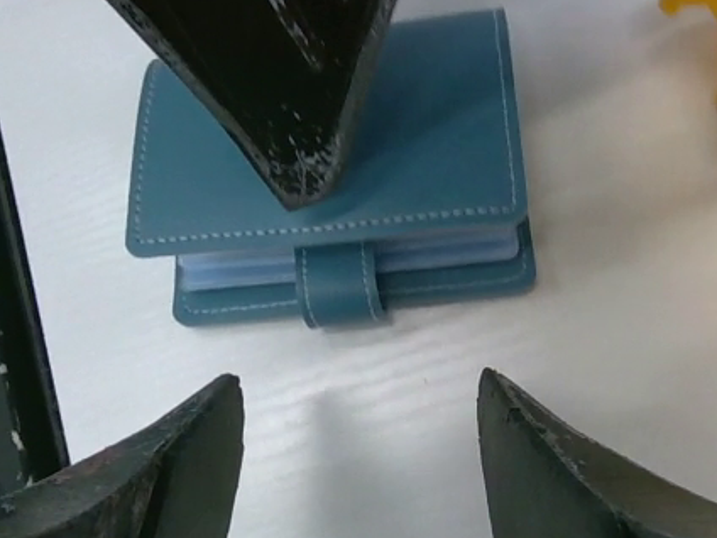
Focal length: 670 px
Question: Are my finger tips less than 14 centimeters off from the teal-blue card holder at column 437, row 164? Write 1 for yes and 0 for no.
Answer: 1

